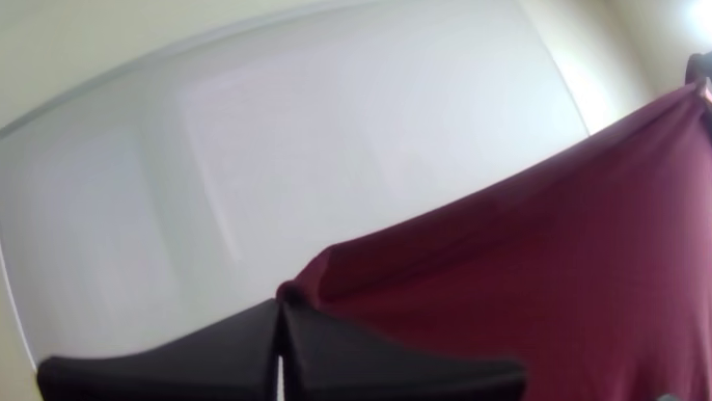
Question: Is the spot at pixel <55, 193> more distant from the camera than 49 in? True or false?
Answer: false

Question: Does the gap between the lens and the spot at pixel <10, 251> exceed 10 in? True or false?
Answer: true

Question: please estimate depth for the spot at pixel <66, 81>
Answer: 26.3 in

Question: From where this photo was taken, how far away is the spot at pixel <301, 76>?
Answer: 32.8 in

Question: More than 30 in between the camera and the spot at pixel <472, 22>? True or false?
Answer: true

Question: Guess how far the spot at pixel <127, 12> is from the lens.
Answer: 29.0 in

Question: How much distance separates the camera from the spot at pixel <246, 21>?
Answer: 32.2 in

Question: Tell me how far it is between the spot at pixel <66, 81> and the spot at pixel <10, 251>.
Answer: 19.0 in

